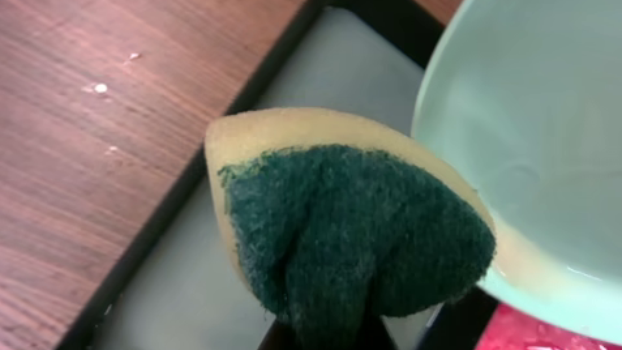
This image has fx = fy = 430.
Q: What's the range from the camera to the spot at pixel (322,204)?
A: Estimated at 78 millimetres.
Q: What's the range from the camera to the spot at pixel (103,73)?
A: Estimated at 238 millimetres.
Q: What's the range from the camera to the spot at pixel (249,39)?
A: Estimated at 255 millimetres.
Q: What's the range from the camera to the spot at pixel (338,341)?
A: Estimated at 78 millimetres.
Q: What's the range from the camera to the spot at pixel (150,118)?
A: Estimated at 242 millimetres.
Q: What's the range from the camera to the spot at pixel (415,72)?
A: Estimated at 274 millimetres.
